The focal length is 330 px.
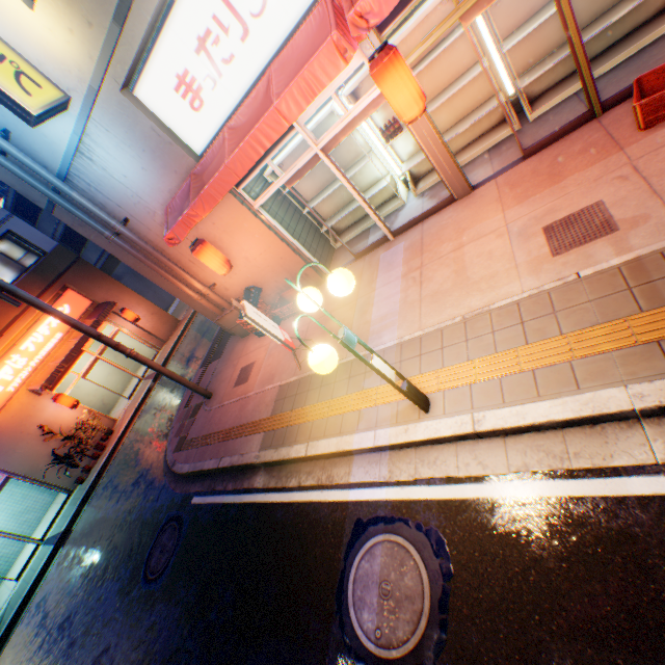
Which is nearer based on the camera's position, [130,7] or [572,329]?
[572,329]

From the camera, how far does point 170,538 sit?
23.4ft

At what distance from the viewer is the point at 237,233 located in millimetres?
7879

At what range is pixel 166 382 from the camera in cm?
1477

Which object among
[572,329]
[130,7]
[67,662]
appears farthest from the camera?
[67,662]

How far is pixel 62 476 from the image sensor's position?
14070mm

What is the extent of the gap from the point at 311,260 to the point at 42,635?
40.0 feet

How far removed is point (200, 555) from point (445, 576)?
15.9ft

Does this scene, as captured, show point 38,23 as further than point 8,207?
No

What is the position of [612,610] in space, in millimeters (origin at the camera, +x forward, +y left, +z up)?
(2404, -2025, -2010)

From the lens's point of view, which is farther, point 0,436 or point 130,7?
point 0,436

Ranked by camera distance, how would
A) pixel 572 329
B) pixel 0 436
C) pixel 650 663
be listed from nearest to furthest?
pixel 650 663 → pixel 572 329 → pixel 0 436

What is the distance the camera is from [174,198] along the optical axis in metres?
7.18

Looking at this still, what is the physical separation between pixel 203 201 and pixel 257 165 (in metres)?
1.36

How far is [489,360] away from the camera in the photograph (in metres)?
4.00

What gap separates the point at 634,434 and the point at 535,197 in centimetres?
368

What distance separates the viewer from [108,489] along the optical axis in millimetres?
11891

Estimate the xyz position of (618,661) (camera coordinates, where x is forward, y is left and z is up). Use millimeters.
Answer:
(2260, -1946, -2235)

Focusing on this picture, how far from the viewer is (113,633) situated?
6586mm

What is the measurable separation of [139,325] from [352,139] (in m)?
15.7

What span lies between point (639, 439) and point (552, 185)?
3.81 meters

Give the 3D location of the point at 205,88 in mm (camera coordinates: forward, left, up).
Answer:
(5836, 2234, 4277)

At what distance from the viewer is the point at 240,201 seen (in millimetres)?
7258
